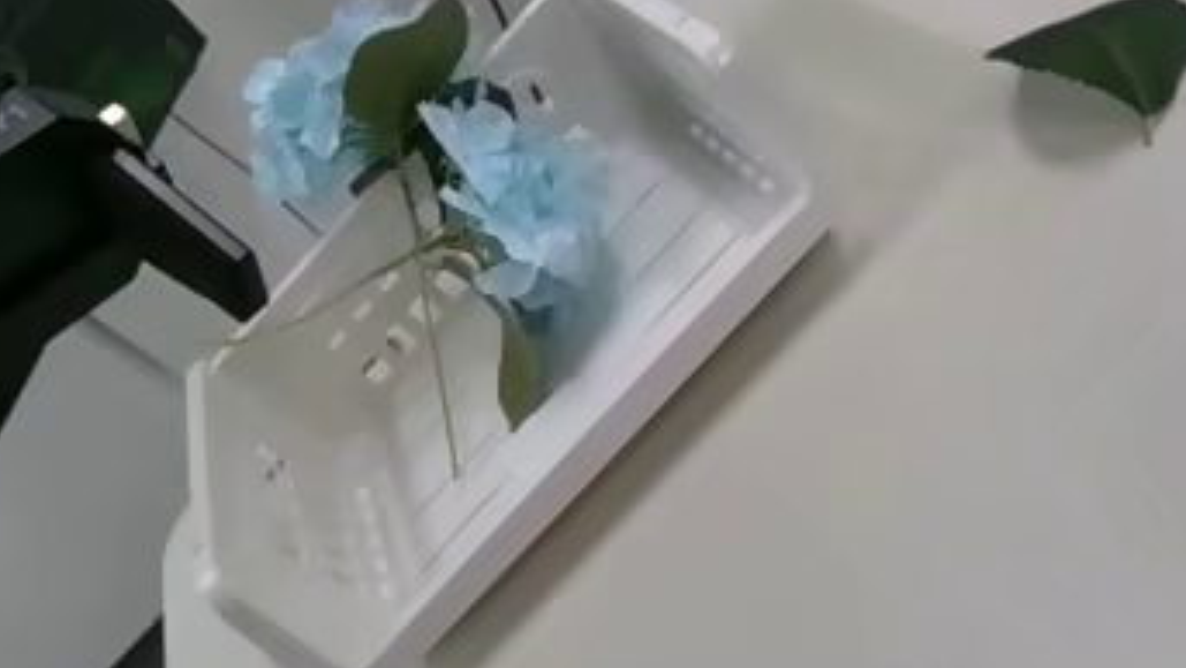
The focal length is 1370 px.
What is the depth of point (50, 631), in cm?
278.3
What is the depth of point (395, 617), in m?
0.665
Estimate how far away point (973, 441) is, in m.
0.525
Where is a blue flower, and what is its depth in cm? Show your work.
Position in the image: (544, 205)
Edge pixels: (504, 110), (555, 304)
Size in pixels = sqrt((555 - 504)**2 + (304 - 110)**2) = 201 px
Real size ~ 11.3 cm
Depth = focal length * real size / size in pixels = 1370 * 11.3 / 201 = 77.0 cm
